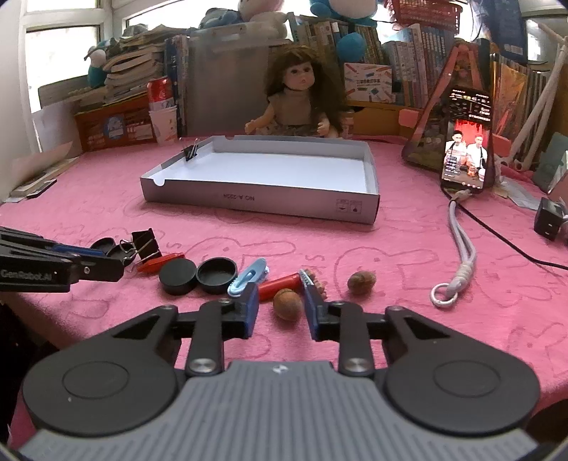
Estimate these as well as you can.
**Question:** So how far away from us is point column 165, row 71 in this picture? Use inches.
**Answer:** Roughly 23.3 in.

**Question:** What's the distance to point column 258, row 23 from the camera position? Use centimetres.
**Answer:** Roughly 53.2 cm.

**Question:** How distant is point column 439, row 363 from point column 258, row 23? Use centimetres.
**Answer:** Roughly 74.2 cm.

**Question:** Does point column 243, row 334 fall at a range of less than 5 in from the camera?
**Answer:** Yes.

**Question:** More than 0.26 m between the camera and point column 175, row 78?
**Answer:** Yes.

